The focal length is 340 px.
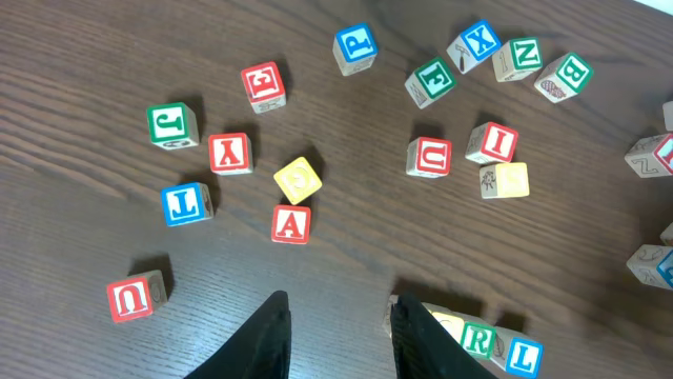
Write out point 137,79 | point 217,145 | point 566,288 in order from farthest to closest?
point 566,288 > point 137,79 > point 217,145

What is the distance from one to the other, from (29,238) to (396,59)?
36.2 centimetres

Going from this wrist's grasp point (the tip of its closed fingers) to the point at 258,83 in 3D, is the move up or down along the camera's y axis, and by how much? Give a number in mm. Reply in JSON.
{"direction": "up", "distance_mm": 122}

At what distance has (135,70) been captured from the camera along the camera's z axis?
0.305m

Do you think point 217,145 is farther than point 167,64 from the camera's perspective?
No

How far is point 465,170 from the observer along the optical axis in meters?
0.331

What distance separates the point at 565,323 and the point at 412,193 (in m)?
0.200

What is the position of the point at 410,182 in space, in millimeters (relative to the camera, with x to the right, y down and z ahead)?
(68, -7, 325)

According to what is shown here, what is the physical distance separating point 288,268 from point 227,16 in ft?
0.787

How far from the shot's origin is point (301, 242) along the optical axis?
0.281 meters

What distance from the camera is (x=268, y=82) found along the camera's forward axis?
28.5 centimetres

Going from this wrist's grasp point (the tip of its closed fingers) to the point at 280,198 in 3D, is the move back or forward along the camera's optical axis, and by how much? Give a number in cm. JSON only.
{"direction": "forward", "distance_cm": 21.6}

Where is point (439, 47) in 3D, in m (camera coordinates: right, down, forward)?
(0.099, -0.140, 0.336)

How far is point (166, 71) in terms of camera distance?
30.7cm

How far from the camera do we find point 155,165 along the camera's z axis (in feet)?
0.989

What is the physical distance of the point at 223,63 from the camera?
12.33 inches

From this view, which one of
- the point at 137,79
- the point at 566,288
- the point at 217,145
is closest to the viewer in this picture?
the point at 217,145

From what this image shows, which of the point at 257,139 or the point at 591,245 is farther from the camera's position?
the point at 591,245

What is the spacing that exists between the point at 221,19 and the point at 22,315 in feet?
1.007

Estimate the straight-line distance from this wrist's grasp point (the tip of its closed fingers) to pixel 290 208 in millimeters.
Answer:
191

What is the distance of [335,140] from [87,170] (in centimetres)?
22.0

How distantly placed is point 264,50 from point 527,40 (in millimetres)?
244

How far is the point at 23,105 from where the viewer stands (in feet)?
0.961

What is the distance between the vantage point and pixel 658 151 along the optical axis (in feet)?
1.050

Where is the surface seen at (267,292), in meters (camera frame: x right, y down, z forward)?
(-0.064, 0.092, 0.305)

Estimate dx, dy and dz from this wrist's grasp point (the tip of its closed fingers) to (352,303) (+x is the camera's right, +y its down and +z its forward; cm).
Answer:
(1.4, 7.1, 21.7)
